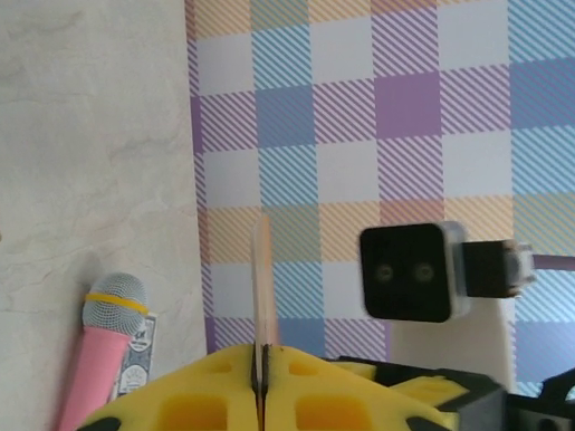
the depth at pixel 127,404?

65mm

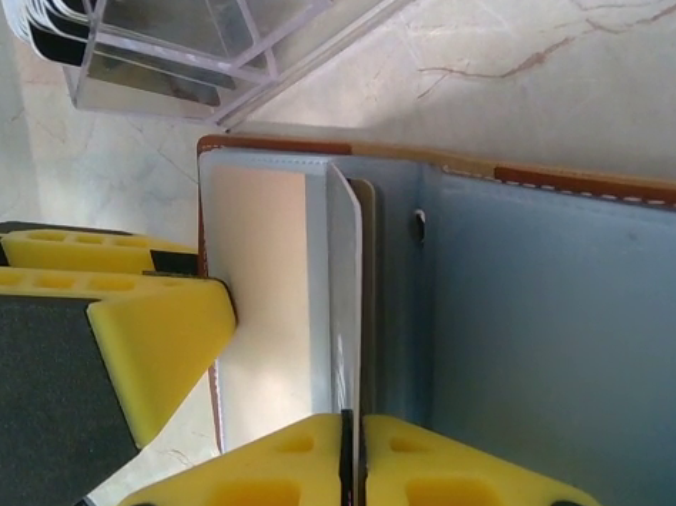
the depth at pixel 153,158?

196mm

